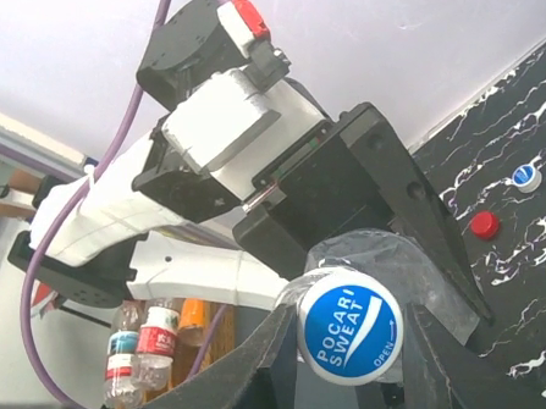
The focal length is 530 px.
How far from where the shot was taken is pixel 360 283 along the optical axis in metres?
0.134

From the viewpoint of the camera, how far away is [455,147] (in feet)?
2.340

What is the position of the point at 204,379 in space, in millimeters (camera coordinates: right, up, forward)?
(-11, -30, 90)

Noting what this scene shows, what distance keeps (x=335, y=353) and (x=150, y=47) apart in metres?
0.244

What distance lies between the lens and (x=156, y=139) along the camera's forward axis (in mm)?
416

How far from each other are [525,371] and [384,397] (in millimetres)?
185

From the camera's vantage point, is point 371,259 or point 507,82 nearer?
point 371,259

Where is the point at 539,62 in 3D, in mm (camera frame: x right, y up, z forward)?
(347, 187, 657)

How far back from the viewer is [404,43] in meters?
0.739

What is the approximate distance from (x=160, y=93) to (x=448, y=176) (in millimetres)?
480

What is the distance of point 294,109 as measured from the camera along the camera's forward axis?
25.7 centimetres

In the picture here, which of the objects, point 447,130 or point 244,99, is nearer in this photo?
point 244,99

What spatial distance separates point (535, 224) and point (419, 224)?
369 millimetres

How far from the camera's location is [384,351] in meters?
0.132

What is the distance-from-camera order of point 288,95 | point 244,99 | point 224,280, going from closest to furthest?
point 244,99, point 288,95, point 224,280

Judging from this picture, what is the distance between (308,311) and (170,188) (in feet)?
0.890

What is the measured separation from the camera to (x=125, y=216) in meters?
0.449

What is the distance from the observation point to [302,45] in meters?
0.738

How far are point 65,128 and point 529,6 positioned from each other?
67.2cm

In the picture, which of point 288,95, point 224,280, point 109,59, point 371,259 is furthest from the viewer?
point 109,59

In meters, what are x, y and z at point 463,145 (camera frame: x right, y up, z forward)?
(0.261, 0.081, 0.700)

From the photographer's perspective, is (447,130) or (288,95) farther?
(447,130)

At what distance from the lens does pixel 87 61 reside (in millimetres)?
742
